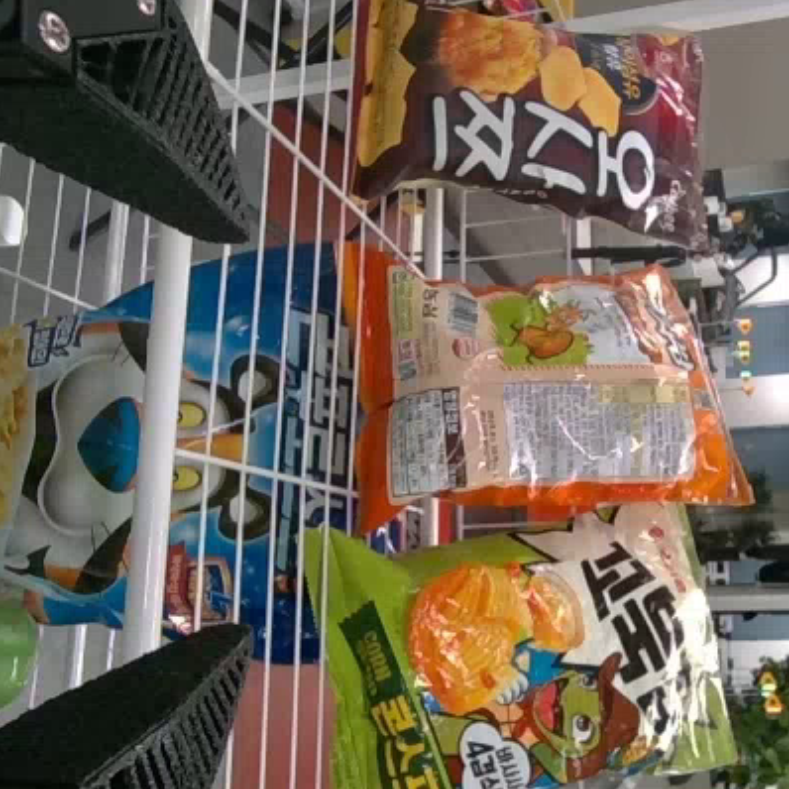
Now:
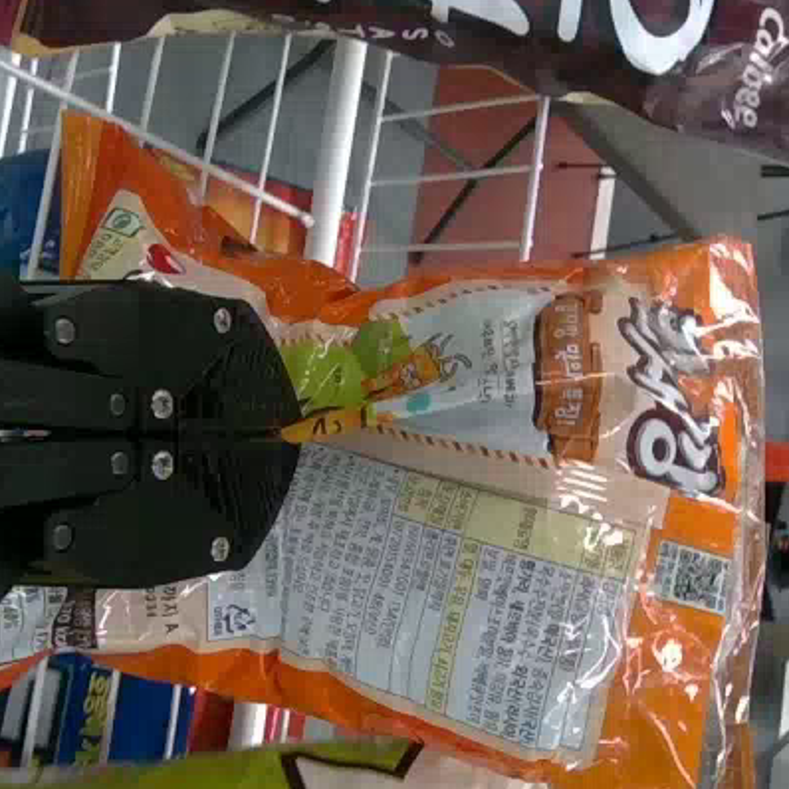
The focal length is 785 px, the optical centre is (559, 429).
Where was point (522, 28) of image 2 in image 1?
[583, 191]
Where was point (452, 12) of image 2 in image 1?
[555, 185]
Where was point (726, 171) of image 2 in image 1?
[545, 256]
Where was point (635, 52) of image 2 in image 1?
[627, 200]
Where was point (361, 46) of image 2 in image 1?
[443, 188]
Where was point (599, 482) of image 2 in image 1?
[662, 370]
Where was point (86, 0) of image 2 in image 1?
[388, 179]
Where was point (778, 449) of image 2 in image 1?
hidden
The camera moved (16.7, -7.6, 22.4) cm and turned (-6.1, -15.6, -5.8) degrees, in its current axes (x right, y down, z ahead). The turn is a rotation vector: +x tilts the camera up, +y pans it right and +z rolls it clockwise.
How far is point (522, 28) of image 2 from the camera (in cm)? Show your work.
Match in image 1: (583, 191)
Lens distortion: small
Corrected for the turn = (583, 191) rotated by (6.1, 15.6, 5.8) degrees = (841, 96)
Parallax in x = 841 − 522 = 319 px
Pixels from centre = 841 − 559 = 282 px
Depth = (focal length × move right − pixels from centre × move ahead) ÷ parallax = (785 × 16.7 − 282 × 22.4) ÷ 319 = (13109.5 − 6316.8) ÷ 319 = 6792.7 ÷ 319 = 21.3 cm
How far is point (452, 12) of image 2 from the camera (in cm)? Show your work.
Match in image 1: (555, 185)
Lens distortion: small
Corrected for the turn = (555, 185) rotated by (6.1, 15.6, 5.8) degrees = (810, 89)
Parallax in x = 810 − 452 = 358 px
Pixels from centre = 810 − 559 = 251 px
Depth = (focal length × move right − pixels from centre × move ahead) ÷ parallax = (785 × 16.7 − 251 × 22.4) ÷ 358 = (13109.5 − 5622.4) ÷ 358 = 7487.1 ÷ 358 = 20.9 cm
